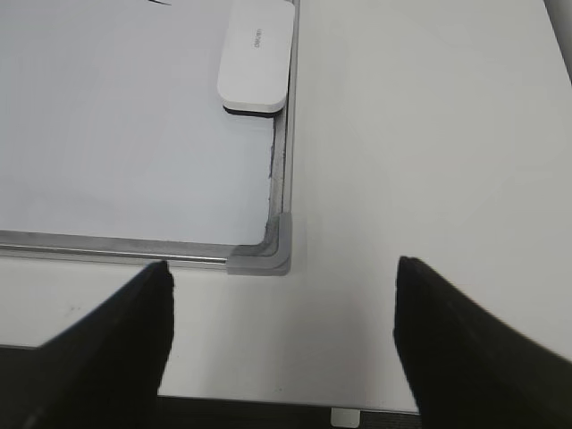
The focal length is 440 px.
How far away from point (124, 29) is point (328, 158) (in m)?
0.24

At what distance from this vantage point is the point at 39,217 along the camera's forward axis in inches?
13.35

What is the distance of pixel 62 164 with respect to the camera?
1.190ft

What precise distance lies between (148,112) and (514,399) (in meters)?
0.38

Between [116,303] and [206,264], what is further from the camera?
[206,264]

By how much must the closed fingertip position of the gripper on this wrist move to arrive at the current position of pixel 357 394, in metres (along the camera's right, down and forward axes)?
(0.048, 0.107, 0.175)

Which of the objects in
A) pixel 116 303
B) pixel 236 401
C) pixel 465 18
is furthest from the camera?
pixel 465 18

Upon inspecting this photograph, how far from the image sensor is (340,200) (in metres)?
0.37

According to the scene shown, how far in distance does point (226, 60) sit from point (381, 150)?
0.528ft

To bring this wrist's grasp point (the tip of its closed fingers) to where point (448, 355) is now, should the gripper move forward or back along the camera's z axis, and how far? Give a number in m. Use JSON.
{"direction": "back", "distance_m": 0.032}

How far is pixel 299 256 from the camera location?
1.122 feet

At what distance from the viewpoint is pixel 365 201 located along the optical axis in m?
0.37

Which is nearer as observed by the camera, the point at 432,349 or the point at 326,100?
the point at 432,349

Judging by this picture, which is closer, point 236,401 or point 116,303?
point 116,303

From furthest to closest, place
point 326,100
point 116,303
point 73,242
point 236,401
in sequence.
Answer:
1. point 326,100
2. point 73,242
3. point 236,401
4. point 116,303

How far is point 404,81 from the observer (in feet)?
1.42

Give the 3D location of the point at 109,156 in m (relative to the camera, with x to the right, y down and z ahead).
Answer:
(-0.149, -0.035, 0.368)

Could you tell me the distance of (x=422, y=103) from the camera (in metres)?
0.42

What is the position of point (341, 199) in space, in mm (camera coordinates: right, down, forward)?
(45, 1, 368)

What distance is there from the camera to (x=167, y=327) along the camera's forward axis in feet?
0.37

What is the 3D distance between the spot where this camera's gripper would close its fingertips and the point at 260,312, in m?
0.21

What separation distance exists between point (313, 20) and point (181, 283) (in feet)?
1.02

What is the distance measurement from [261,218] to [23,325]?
18.2cm

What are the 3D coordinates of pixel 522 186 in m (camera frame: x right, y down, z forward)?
(0.202, -0.010, 0.382)

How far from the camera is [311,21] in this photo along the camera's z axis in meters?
0.47

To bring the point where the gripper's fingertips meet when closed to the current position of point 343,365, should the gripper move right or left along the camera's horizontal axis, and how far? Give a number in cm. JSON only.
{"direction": "right", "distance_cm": 4.0}

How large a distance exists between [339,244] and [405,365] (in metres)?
0.23
